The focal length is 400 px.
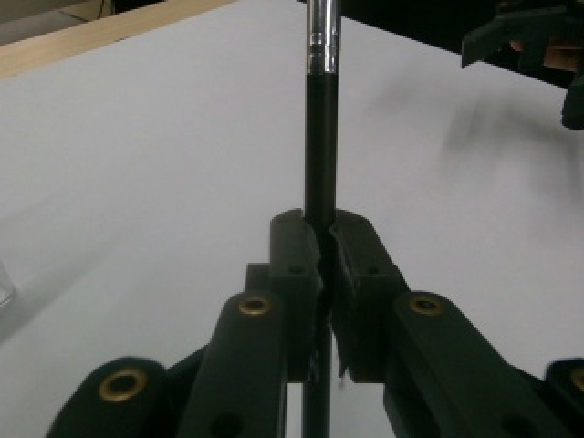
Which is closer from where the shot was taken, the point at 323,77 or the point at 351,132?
the point at 323,77

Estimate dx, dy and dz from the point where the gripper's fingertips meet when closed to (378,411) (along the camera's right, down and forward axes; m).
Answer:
(0.034, 0.082, 0.070)

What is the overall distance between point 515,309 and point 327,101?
21.3 cm

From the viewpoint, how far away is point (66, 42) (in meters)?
0.43

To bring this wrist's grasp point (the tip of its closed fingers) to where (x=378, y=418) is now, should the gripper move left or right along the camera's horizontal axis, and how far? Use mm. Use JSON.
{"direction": "right", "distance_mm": 34}

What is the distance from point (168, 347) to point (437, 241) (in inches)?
7.31

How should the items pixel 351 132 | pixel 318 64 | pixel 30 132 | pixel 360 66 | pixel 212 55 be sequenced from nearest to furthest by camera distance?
pixel 318 64 < pixel 30 132 < pixel 351 132 < pixel 212 55 < pixel 360 66

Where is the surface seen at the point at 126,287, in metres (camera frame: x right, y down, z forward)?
(-0.087, 0.036, 0.206)

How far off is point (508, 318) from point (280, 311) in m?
0.22

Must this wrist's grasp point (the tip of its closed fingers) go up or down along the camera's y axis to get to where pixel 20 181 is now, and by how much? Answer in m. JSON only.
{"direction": "up", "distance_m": 0.031}

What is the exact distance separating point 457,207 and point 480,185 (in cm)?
4.4

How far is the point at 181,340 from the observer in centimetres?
19.1

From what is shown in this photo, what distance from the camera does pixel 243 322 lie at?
66 millimetres

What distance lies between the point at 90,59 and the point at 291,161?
0.746 feet

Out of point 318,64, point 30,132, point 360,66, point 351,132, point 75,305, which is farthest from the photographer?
point 360,66

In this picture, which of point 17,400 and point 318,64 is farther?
point 17,400

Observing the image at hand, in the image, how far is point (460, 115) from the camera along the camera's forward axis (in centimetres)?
40.8

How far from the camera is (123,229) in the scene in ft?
0.76

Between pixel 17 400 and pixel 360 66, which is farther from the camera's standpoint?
pixel 360 66

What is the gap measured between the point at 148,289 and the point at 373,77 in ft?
1.12

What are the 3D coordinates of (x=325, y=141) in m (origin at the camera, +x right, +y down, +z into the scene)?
(0.008, -0.019, 0.096)

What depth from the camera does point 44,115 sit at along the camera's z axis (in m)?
0.29

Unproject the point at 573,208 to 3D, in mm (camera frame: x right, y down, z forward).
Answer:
(231, -8, 330)

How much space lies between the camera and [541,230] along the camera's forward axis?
0.991 feet

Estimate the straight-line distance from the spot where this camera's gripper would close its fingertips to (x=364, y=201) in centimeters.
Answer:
18.2

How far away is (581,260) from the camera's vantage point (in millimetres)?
286

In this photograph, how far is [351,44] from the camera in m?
0.49
